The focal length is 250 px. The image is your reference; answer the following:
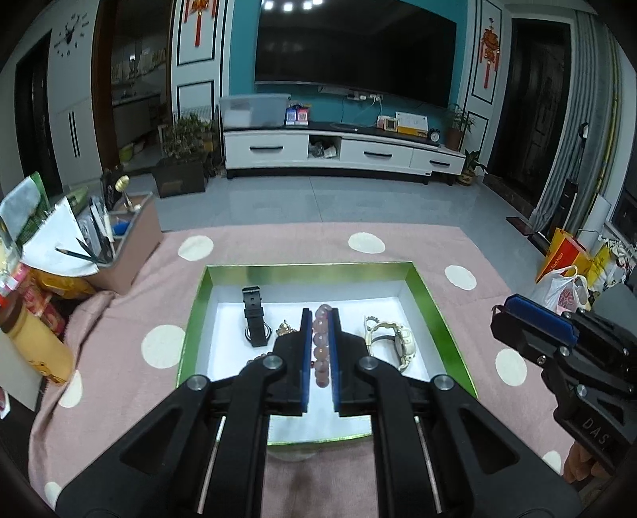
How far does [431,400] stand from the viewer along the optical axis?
62mm

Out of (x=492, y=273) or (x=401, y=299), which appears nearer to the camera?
(x=401, y=299)

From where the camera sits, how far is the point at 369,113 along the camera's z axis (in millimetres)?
1809

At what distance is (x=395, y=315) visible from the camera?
33.5 cm

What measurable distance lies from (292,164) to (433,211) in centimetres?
108.2

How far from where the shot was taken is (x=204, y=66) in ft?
4.361

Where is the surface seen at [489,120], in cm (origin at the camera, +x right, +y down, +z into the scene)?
(183.6, -141.5, 186.8)

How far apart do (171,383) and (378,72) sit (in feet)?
7.111

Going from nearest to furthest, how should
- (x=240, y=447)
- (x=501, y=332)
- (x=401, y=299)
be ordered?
(x=240, y=447)
(x=501, y=332)
(x=401, y=299)

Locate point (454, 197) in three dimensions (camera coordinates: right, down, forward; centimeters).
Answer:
(119.9, -48.4, 187.6)

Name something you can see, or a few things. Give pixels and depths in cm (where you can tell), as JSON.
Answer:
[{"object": "black watch", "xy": [255, 323], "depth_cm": 25.8}, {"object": "pink organiser", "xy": [131, 243], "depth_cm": 32.4}, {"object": "TV cabinet", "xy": [339, 152], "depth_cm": 173.5}, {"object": "jar", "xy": [36, 343]}, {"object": "white watch", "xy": [392, 339]}, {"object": "green-rimmed box", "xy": [422, 291], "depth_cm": 29.2}]

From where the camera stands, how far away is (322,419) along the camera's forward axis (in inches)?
8.56

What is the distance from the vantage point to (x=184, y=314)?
0.306m

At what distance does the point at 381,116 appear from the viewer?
1.805 metres

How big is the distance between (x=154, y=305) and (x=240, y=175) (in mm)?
1607

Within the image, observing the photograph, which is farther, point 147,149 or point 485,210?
point 147,149

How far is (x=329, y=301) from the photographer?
1.137 ft

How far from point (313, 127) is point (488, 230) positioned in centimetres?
150.8
